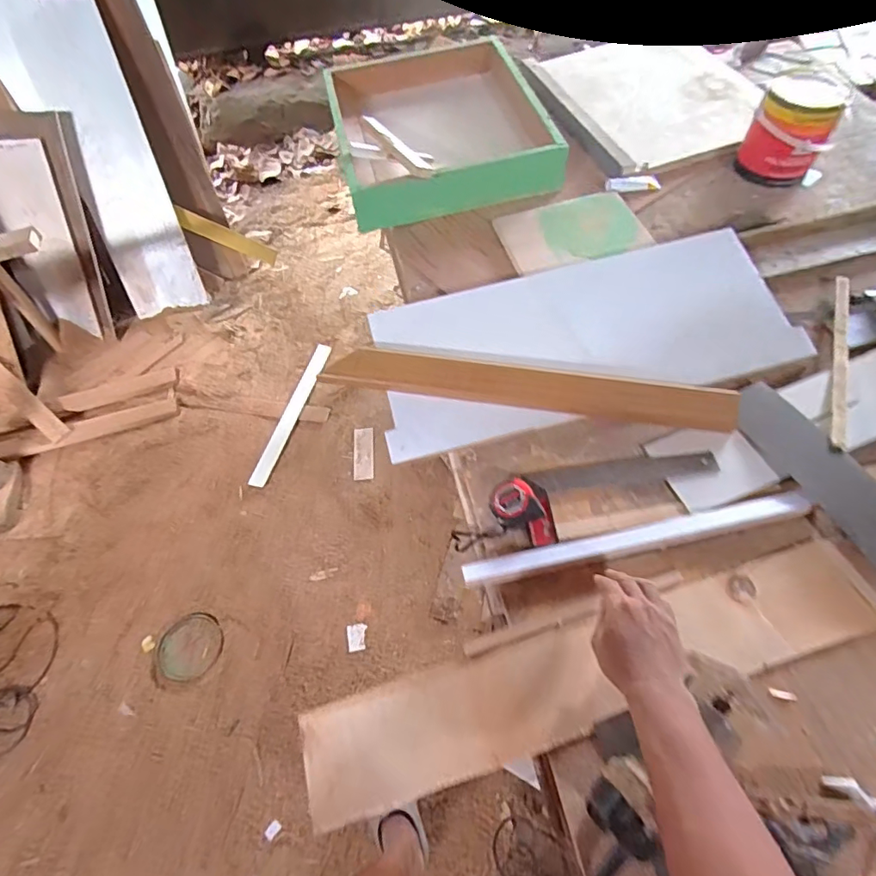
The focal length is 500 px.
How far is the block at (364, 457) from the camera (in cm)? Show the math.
Opposite edges: (363, 428), (363, 481)
Physical size ~ 18.0 cm
Size in the image = 481 - 428 = 53 px
Depth = focal length * physical size / size in the image = 500 * 18.0 / 53 = 169.8 cm
